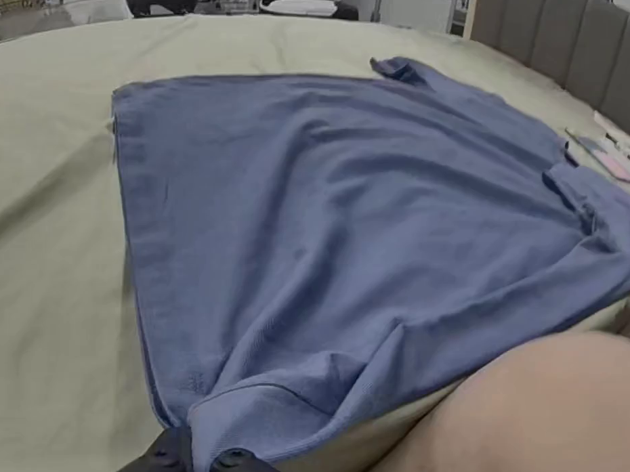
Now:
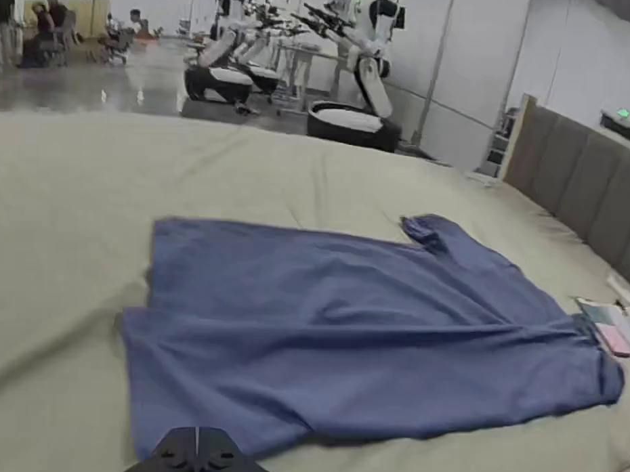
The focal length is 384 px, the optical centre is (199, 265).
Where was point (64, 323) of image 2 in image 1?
[30, 185]
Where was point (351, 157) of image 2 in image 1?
[310, 24]
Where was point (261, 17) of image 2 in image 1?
out of view
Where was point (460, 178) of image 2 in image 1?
[425, 36]
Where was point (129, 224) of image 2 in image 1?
[88, 98]
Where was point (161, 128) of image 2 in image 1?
[108, 28]
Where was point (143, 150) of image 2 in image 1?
[92, 47]
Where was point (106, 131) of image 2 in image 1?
[51, 43]
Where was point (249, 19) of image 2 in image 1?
out of view
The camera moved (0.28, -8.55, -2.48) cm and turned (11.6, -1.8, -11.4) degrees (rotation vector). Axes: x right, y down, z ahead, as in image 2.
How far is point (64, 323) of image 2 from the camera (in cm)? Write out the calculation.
In image 1: (30, 185)
Lens distortion: too large to triangulate
Depth by eye ≈ 34.2 cm
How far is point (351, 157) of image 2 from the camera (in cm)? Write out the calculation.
In image 1: (310, 24)
Lens distortion: too large to triangulate
Depth by eye ≈ 101.9 cm
